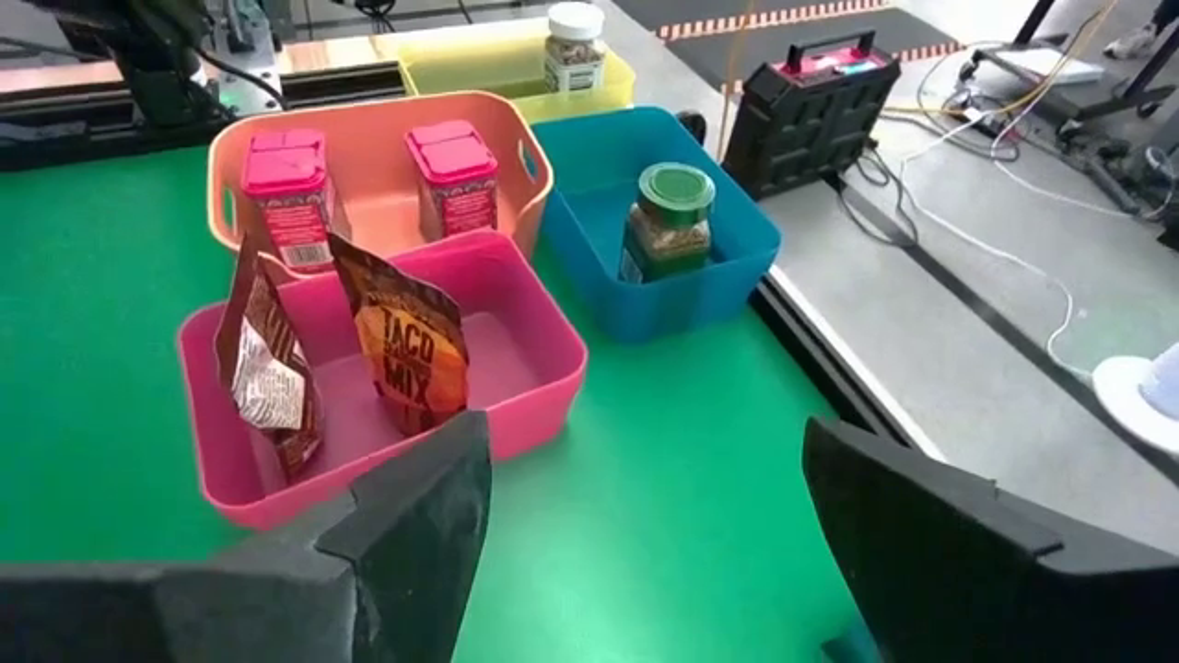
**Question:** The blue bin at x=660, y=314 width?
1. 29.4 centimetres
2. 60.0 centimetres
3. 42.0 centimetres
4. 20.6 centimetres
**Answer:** 4. 20.6 centimetres

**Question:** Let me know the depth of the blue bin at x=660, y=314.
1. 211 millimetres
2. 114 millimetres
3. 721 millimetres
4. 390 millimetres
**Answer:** 4. 390 millimetres

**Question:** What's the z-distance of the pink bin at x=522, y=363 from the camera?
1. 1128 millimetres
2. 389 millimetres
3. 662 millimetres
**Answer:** 2. 389 millimetres

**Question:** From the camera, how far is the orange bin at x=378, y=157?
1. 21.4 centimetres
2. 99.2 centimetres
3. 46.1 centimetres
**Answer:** 3. 46.1 centimetres

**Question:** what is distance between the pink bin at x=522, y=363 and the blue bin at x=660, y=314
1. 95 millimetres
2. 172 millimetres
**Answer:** 1. 95 millimetres

